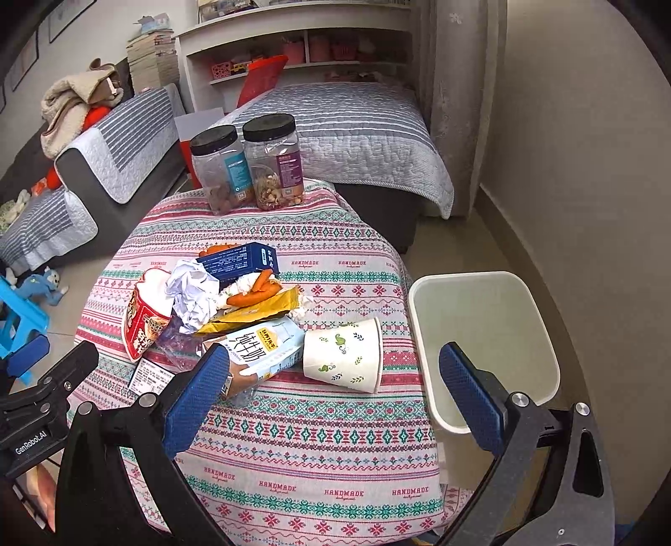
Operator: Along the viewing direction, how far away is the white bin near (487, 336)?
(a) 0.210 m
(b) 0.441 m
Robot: b
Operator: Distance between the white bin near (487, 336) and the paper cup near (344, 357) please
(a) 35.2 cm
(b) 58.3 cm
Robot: a
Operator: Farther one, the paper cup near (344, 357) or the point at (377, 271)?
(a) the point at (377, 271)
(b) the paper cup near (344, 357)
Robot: a
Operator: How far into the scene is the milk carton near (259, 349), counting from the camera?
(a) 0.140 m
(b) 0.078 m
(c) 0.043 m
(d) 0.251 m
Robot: d
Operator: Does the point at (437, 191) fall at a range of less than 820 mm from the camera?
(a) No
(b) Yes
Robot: b
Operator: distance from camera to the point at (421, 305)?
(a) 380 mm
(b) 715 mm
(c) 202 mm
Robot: a
